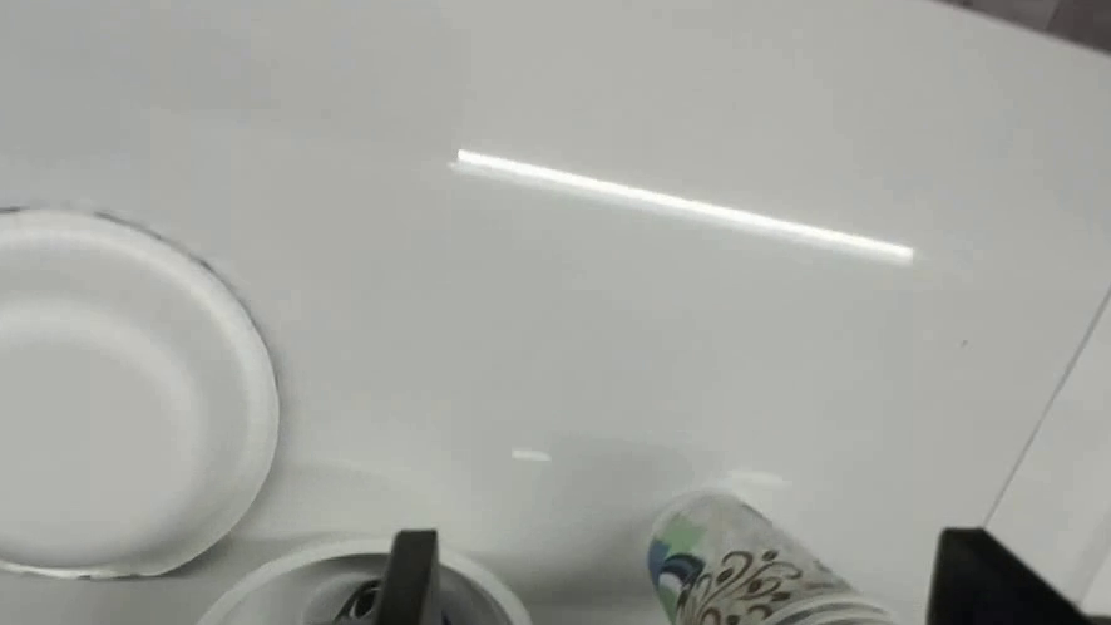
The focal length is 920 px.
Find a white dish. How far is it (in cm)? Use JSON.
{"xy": [57, 388], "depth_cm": 33.2}
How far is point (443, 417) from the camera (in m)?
0.40
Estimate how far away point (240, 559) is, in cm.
40.2
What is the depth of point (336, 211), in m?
0.35
